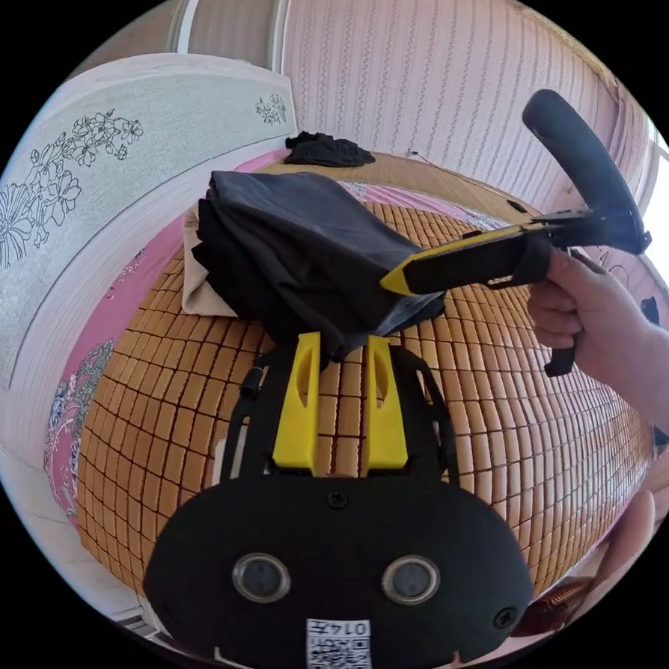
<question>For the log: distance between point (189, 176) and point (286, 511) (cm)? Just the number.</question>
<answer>87.6</answer>
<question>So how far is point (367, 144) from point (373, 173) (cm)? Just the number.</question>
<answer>78.3</answer>
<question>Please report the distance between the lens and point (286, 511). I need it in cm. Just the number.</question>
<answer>4.3</answer>
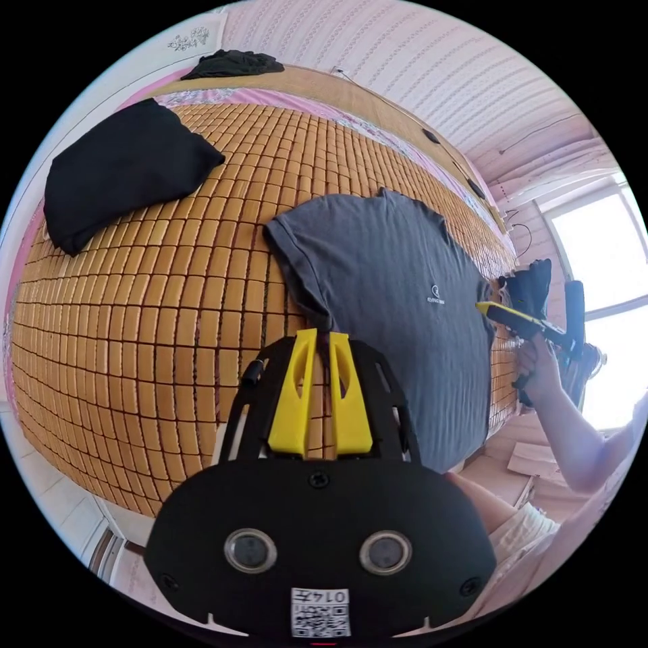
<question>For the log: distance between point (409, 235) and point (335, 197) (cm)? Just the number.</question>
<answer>19.2</answer>
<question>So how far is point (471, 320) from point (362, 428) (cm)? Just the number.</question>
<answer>57.2</answer>
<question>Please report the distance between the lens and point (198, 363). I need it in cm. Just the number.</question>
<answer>19.9</answer>
